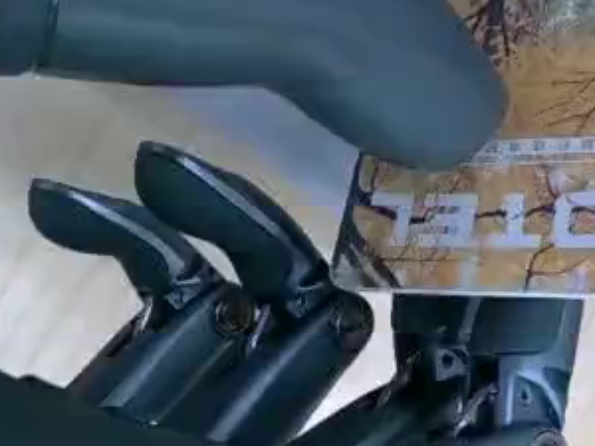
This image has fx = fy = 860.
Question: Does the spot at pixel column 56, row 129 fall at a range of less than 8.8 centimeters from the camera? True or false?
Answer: false

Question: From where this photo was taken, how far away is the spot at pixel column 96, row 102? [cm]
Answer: 21 centimeters

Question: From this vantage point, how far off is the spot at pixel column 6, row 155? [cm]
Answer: 21 centimeters

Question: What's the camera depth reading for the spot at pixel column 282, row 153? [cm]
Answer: 21 centimeters

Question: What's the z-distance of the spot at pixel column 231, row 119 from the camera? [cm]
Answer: 21 centimeters

